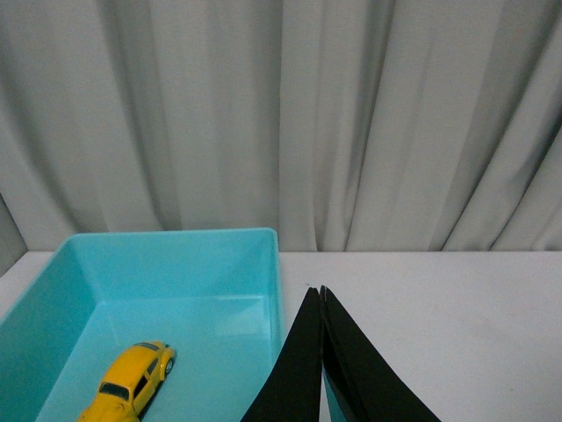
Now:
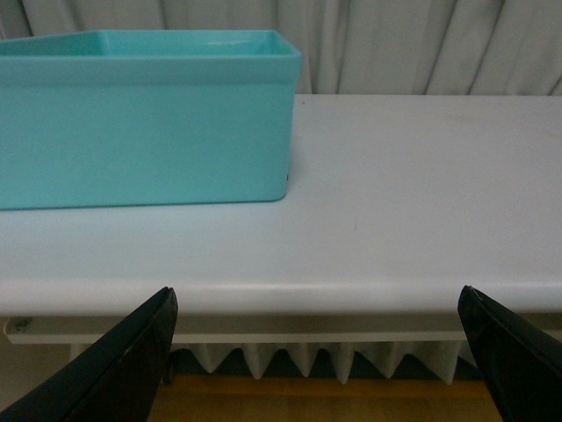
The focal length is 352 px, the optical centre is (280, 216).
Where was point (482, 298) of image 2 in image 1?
on the gripper
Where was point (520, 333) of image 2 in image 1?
on the gripper
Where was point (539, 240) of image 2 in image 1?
out of view
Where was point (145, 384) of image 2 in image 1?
on the gripper
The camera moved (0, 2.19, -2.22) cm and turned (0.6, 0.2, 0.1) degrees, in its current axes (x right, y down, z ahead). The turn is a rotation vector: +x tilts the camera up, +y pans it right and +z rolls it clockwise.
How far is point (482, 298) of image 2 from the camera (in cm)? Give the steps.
Match in image 1: it moves with the camera, so can't triangulate
Depth ≈ 9.1 cm
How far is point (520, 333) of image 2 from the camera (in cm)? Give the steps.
Match in image 1: it moves with the camera, so can't triangulate
Depth ≈ 7.8 cm
